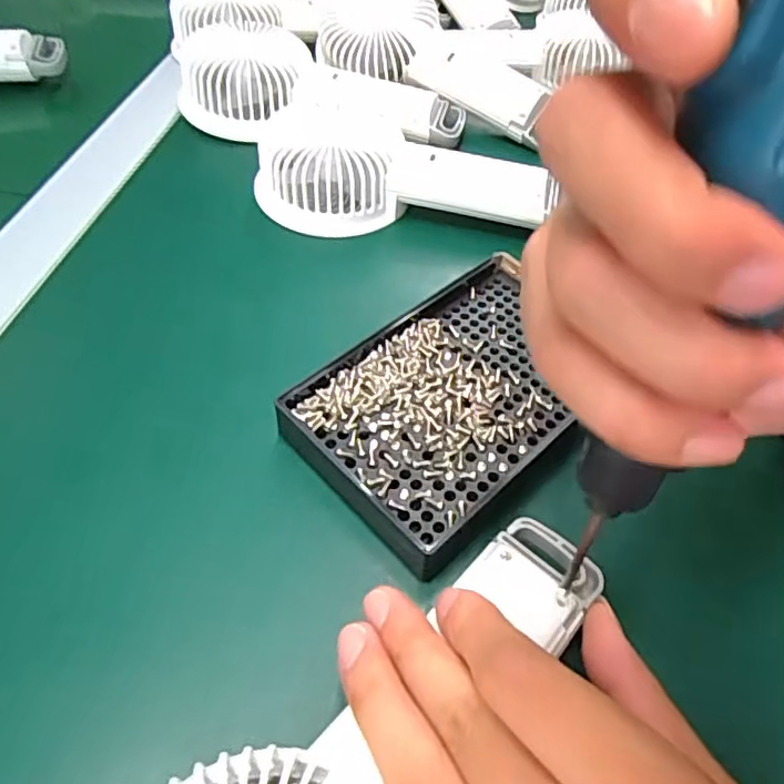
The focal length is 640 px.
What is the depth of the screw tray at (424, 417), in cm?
28.1
